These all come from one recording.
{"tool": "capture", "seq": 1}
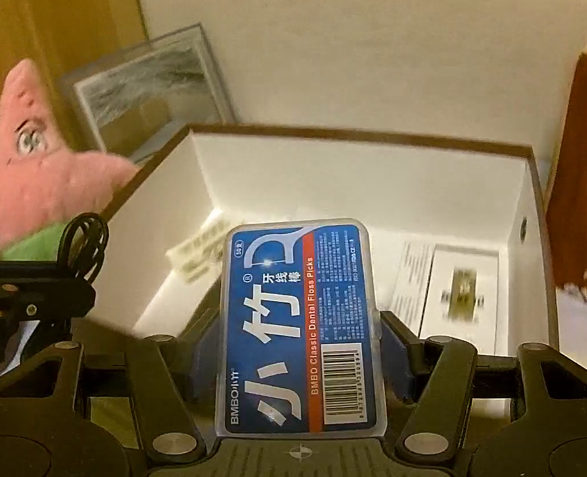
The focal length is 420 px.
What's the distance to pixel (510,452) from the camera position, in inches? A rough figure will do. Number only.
2
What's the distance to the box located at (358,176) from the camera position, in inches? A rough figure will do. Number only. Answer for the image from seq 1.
16
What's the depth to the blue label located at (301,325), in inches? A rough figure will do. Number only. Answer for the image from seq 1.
5
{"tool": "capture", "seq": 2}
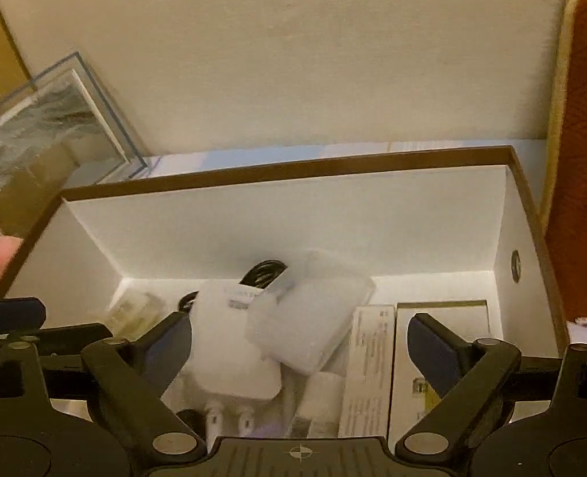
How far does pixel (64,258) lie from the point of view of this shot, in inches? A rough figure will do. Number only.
13
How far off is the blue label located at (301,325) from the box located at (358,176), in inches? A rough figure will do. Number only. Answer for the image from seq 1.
12
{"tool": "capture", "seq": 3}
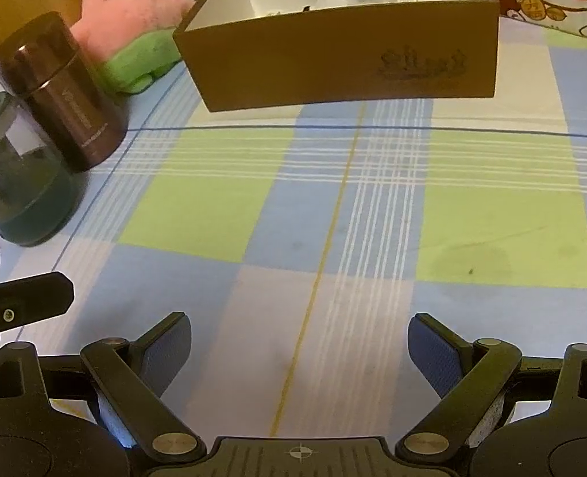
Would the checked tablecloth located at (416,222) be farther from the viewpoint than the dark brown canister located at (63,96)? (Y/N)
N.
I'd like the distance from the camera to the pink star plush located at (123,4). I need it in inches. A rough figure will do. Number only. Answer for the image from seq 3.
19
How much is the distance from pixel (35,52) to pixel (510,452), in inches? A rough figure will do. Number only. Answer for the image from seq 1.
23
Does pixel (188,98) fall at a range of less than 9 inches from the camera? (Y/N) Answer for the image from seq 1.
N.
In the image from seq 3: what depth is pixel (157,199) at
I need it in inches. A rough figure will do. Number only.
17
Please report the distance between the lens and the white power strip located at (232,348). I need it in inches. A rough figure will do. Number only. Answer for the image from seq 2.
10
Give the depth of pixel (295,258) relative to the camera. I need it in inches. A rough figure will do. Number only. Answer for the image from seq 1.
5
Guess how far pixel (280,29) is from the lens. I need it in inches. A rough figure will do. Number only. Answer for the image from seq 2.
15
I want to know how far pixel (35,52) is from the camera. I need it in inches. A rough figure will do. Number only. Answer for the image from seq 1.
17
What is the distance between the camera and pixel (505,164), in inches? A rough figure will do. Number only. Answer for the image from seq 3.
14
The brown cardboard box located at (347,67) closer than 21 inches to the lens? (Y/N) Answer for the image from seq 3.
Y.
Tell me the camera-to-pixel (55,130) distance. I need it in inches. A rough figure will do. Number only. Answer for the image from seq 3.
18
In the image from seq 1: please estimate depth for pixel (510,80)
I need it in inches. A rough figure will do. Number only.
18
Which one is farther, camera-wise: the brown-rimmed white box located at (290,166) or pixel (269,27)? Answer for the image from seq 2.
pixel (269,27)
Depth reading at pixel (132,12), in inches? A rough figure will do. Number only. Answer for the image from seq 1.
22
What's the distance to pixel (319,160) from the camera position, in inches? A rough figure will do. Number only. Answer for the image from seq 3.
16
